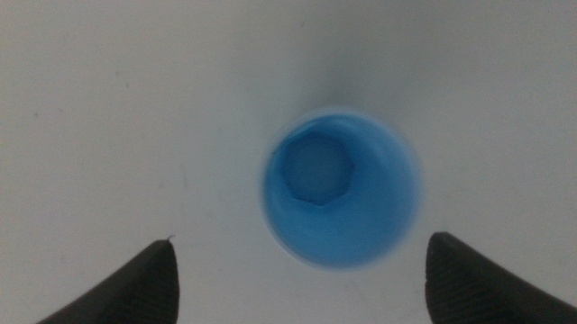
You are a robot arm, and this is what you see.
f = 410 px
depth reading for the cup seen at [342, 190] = 10.1 in.
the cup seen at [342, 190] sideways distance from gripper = 1.1 in to the right.
